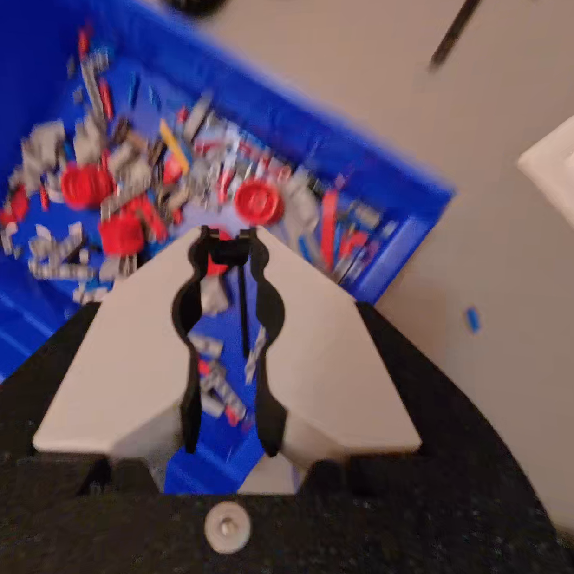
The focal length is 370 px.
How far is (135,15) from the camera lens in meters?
0.169

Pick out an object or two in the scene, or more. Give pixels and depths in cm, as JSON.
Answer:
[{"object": "small blue pin", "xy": [473, 320], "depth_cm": 27.2}]

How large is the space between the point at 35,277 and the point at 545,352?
375mm

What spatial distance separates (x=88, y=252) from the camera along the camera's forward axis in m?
0.278

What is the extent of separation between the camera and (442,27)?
24.8cm

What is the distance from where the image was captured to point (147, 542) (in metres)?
0.048

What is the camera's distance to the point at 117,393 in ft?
0.227

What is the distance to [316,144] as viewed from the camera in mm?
195

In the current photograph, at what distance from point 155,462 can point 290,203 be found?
0.214m

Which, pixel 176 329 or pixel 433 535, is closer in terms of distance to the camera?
pixel 433 535

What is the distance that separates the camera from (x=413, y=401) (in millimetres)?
77

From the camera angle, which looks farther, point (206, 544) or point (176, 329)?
point (176, 329)

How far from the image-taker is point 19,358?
0.210 metres

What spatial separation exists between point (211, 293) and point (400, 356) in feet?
0.655

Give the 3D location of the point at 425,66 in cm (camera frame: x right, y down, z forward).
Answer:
(8.6, -14.3, 25.2)

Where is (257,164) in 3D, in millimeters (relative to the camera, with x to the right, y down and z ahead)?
(-23, -87, 261)

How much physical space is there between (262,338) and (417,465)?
21.6cm
